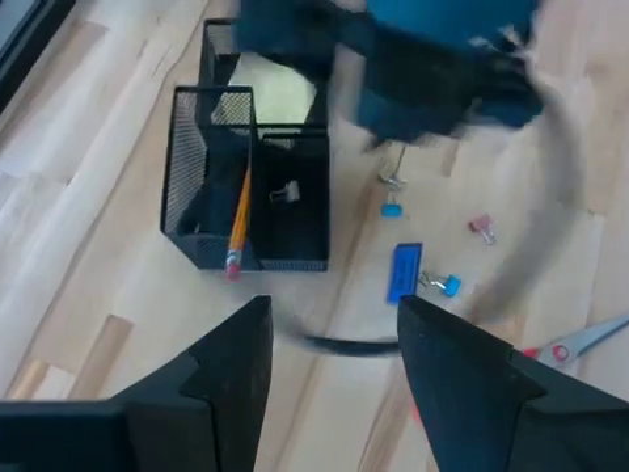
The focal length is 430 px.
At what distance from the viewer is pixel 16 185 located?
362 mm

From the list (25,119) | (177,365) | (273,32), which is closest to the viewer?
(177,365)

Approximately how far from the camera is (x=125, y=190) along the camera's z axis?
1.185 ft

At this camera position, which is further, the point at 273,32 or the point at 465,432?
the point at 273,32

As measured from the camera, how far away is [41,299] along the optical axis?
1.092 feet

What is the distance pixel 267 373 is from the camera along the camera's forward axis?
0.094m

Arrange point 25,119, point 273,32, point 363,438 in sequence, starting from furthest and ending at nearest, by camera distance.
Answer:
point 25,119
point 363,438
point 273,32

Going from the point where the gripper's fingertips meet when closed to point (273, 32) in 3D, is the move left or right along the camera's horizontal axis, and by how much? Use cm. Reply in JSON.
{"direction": "left", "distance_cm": 2.8}

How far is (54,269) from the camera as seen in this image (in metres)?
0.340

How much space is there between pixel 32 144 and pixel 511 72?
39.1 cm

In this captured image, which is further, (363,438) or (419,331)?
(363,438)

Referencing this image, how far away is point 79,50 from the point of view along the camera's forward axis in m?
0.403

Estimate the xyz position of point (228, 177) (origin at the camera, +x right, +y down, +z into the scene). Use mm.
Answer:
(-72, -49, 354)

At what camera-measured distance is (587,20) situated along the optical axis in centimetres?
41.8

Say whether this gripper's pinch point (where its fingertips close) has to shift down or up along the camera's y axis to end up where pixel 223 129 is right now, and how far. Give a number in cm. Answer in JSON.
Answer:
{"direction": "up", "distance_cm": 9.6}

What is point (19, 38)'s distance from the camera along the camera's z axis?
0.387m

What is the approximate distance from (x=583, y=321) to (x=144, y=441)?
0.375m

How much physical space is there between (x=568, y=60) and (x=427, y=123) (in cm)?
29.5

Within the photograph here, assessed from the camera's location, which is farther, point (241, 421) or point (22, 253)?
point (22, 253)

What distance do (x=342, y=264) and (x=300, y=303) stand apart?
4.6cm

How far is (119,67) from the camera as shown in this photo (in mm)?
398

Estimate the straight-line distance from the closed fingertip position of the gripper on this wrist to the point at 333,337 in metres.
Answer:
0.226

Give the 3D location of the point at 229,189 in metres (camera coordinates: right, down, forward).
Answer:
(-0.071, -0.039, 0.351)

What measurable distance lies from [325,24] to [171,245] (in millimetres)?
210

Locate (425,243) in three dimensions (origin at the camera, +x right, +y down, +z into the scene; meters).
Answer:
(0.090, 0.006, 0.351)

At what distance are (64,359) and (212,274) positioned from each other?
13.1 cm

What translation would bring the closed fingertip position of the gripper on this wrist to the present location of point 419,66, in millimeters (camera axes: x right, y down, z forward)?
(42, -97, 84)
